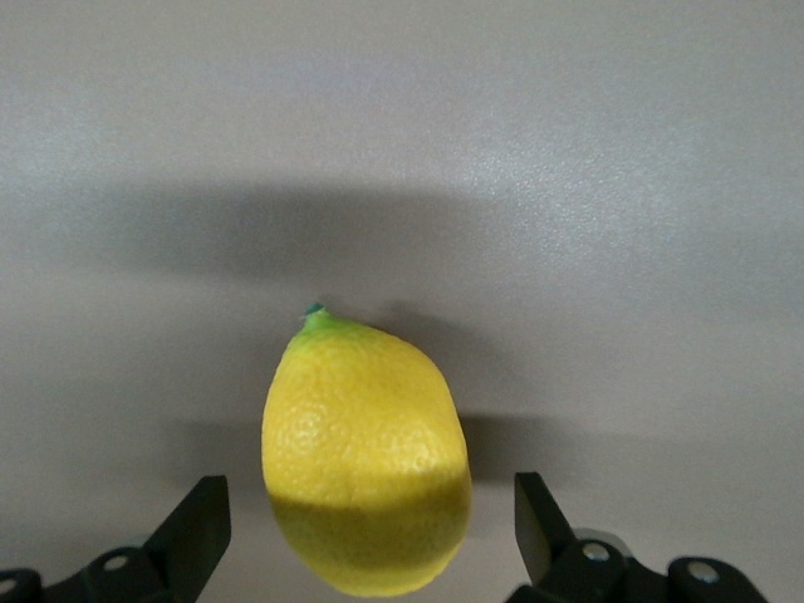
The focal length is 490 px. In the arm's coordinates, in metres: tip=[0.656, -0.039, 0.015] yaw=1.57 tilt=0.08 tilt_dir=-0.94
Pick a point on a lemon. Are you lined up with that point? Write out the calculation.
Lemon: pixel (364, 452)
Spot straight below the gripper: (373, 480)
Gap right in the picture ≈ 0.003 m
Gap up in the picture ≈ 0.028 m
Picture right, in the arm's axes = (cos(yaw), sin(yaw)) = (cos(1.57), sin(1.57)) = (0.001, 1.000)
Picture up, in the arm's axes = (-sin(yaw), cos(yaw)) = (-1.000, 0.001)
Move = gap right × picture right + gap up × picture up = 0.003 × (0.001, 1.000) + 0.028 × (-1.000, 0.001) = (-0.028, 0.003) m
Goal = tip + move = (0.656, -0.039) + (-0.028, 0.003) = (0.628, -0.036) m
Distance to move = √((-0.028)² + 0.003²) = 0.028 m
Lined up (within 0.02 m)? 0.028 ≥ 0.02, so no
